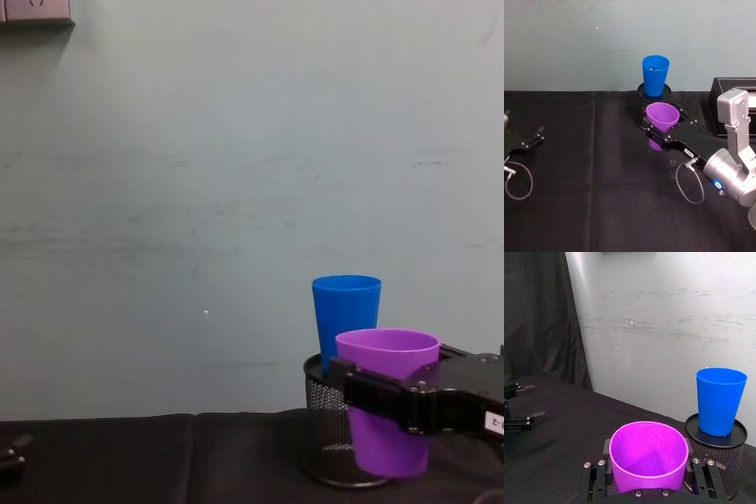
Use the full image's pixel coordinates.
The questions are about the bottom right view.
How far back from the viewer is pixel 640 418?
50.6 centimetres

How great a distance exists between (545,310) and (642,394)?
53.5 cm

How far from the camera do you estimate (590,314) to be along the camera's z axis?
0.982 meters

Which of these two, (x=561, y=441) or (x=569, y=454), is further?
(x=561, y=441)

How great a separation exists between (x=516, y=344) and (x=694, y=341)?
2.122 ft

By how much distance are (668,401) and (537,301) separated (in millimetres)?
653

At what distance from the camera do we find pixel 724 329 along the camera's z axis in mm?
642

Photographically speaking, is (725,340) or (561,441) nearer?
(561,441)

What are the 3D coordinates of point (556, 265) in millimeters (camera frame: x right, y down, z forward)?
(-298, -461, 839)

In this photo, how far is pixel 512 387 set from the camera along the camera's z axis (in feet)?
1.291

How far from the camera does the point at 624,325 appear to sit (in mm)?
881

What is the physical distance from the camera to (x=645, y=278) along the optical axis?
29.60 inches

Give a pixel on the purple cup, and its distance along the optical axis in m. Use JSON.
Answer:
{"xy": [647, 454], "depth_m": 0.161}

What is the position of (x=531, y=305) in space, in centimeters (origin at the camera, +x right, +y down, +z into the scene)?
(-37.1, -27.4, 77.8)

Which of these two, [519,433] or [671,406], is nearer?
[519,433]

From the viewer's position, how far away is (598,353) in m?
1.041

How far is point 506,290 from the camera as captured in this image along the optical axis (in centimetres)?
71.1

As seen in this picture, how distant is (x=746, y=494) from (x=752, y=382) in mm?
429
